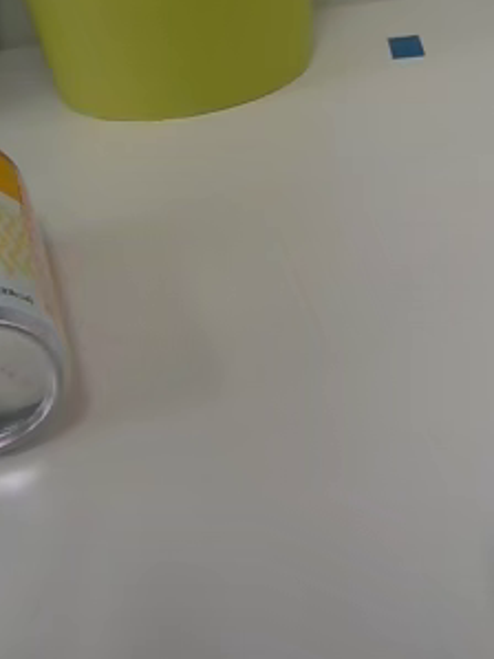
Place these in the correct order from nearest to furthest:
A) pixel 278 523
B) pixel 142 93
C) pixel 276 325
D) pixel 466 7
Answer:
pixel 278 523, pixel 276 325, pixel 142 93, pixel 466 7

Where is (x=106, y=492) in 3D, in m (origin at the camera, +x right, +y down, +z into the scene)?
(-0.039, 0.045, 0.248)

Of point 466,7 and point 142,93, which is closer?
point 142,93

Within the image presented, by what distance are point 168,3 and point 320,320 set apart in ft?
0.694

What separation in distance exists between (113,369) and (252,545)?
8.9 cm

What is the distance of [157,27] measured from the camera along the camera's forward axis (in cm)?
42.7

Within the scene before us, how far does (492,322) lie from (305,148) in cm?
15.8

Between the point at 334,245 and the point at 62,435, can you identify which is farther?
the point at 334,245

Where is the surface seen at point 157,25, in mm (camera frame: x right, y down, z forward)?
(-46, -156, 427)

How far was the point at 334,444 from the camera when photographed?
25.2cm

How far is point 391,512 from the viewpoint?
9.07 inches

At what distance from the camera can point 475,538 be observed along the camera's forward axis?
22.1 centimetres

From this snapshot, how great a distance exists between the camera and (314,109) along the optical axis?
445 mm

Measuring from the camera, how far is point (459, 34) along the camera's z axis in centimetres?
51.0

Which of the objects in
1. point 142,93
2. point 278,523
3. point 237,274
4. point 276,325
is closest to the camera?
point 278,523

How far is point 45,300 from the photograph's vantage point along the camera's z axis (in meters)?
0.261

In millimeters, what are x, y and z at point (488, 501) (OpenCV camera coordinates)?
(61, 43, 229)

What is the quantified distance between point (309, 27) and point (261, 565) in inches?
14.27

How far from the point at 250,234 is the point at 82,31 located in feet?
0.560

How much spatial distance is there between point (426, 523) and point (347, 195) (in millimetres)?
176

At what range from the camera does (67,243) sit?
36.4cm

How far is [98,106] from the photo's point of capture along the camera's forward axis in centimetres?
47.0

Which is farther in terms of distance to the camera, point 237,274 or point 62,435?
point 237,274
